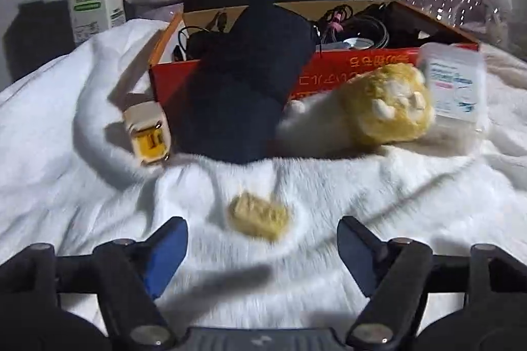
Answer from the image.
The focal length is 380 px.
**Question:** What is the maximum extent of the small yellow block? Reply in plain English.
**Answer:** Somewhere around 40 millimetres.

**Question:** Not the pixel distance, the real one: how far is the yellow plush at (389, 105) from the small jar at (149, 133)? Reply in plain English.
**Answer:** Around 182 millimetres.

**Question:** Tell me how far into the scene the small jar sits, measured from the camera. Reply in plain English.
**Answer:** Roughly 293 millimetres from the viewpoint.

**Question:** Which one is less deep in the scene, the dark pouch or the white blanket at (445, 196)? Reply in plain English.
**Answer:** It's the white blanket.

